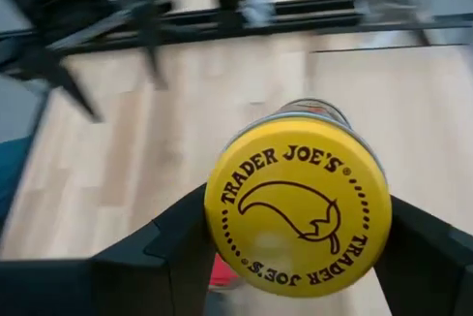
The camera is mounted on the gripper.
The width across the yellow lid at pixel x=298, y=198 works out to 48 millimeters.
The range from the camera to the yellow lid at pixel x=298, y=198 is 80 millimeters.
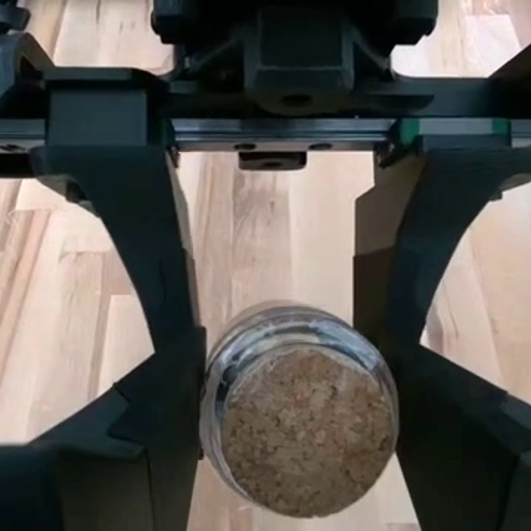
The width across the cork at pixel x=306, y=432 works out to 30 millimeters.
The range from the camera to the cork at pixel x=306, y=432 is 83 millimeters.
